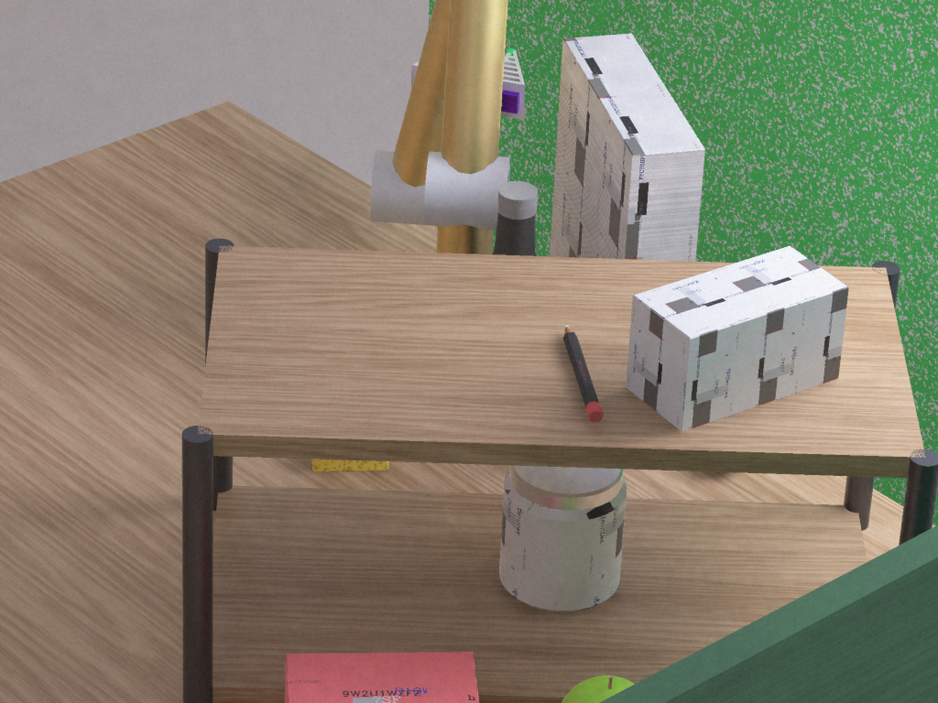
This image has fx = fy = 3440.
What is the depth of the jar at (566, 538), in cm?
253.0
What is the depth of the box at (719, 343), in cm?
238.3
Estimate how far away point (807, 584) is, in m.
2.57
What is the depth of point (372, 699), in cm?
233.2
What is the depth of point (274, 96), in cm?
501.4
